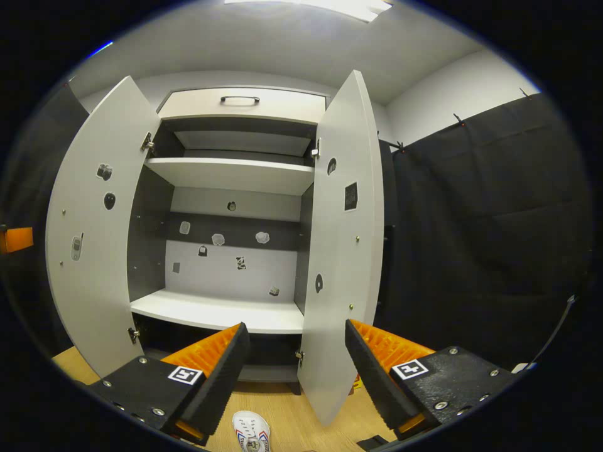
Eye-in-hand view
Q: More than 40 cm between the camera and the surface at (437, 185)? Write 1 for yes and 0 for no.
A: 1
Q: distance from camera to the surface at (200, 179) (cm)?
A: 53.0
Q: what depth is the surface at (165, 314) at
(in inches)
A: 15.3
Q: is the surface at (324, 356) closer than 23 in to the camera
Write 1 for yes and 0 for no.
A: 1
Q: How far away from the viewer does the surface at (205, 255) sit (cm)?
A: 61.9
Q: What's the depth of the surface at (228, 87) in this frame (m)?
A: 0.409
